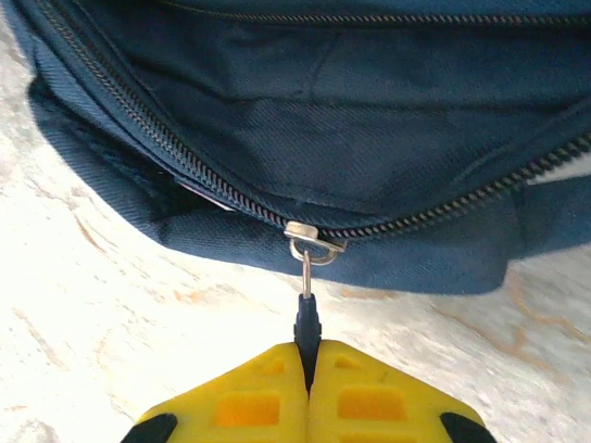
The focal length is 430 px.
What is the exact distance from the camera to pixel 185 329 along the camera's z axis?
0.19 meters

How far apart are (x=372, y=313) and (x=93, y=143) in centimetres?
11.4

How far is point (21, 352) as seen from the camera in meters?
0.21

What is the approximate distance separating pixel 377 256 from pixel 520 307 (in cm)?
6.2

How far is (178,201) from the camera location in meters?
0.14

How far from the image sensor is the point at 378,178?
0.13m

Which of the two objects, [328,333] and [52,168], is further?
[52,168]

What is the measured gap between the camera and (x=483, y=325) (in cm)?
15.0

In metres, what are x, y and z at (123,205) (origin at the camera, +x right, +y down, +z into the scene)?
(-0.056, -0.005, 0.139)

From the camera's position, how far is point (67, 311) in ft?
0.68

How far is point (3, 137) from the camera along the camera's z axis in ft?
0.73

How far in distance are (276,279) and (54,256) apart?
11.6cm

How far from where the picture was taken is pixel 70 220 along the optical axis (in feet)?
0.68

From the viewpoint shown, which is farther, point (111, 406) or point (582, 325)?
point (111, 406)

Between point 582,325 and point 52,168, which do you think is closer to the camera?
point 582,325

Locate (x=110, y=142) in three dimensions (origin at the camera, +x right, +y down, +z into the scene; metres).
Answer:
(-0.059, -0.025, 0.135)

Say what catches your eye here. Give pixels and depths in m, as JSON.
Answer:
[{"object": "zip", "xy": [215, 182], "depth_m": 0.119}]

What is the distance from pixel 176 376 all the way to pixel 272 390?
0.423 feet
